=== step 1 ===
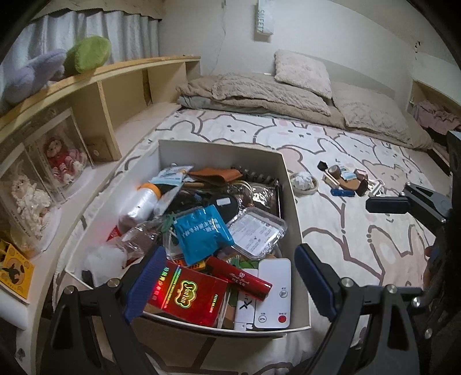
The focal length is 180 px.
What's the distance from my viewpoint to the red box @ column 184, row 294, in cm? 15.8 cm.
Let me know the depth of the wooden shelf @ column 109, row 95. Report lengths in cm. Roughly 57.3 cm from the viewpoint.
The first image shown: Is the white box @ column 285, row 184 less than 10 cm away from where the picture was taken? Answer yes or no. No
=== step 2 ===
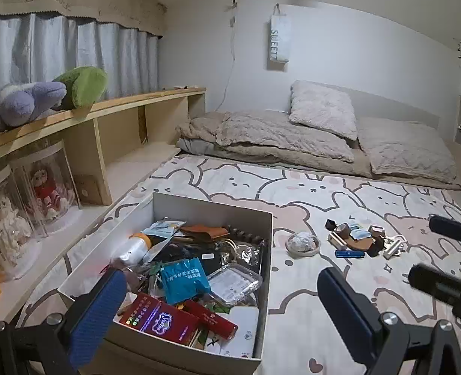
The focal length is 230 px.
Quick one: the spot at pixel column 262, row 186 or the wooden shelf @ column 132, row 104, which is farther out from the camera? It's the spot at pixel column 262, row 186.
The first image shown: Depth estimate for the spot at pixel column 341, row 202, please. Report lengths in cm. I'd say 40.3 cm.
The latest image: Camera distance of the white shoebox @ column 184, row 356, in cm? Roughly 19.6 cm from the viewpoint.
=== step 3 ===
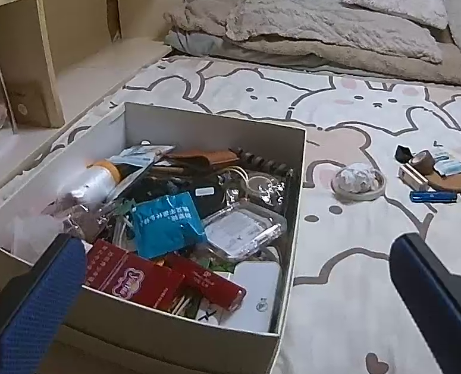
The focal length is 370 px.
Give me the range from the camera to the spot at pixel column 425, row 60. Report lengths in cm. Maybe 93.6 cm.
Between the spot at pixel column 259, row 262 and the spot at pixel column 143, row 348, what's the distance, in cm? 12.1 cm or so.
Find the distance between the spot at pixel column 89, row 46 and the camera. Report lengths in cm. About 104.3 cm from the camera.
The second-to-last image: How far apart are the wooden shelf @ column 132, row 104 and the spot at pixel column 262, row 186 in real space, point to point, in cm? Close to 53.3 cm.
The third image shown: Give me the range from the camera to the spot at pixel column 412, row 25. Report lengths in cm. 99.7 cm.
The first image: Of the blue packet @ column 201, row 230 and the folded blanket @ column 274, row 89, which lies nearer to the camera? The blue packet is closest.
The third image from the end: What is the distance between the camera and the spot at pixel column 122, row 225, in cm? Close to 23.4 cm.
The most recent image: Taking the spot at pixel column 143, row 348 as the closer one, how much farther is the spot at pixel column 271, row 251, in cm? 6.1 cm more distance.
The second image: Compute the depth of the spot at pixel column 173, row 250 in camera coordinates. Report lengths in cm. It's roughly 38.6 cm from the lens.
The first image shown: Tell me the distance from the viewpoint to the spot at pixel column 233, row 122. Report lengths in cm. Somewhere near 73.9 cm.
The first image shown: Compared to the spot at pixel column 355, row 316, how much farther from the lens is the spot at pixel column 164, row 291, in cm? 11.4 cm behind.
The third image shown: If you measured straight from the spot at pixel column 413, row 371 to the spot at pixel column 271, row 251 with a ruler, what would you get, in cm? About 19.1 cm, straight-line.
